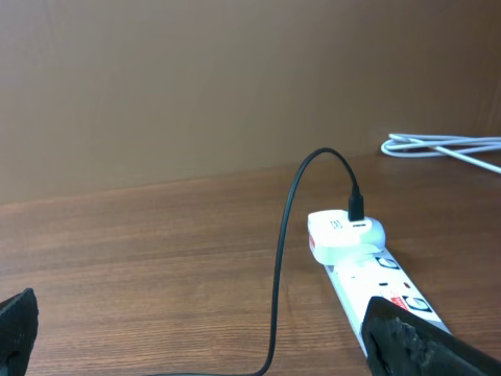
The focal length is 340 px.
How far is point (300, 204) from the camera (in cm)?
49.6
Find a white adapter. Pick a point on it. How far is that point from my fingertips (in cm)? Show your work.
Where the fingertips would meet: at (200, 311), depth ≈ 9.5 cm
White adapter: at (347, 243), depth ≈ 32.2 cm
Forward = object depth - fingertip depth = 32.2 - 9.5 = 22.7 cm
Right of the fingertips ≈ 13.9 cm
Down from the fingertips ≈ 1.9 cm
Distance = sqrt(forward^2 + right^2 + down^2) = sqrt(22.7^2 + 13.9^2 + 1.9^2) = 26.7 cm
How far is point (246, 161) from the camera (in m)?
0.623
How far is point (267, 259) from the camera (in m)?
0.398
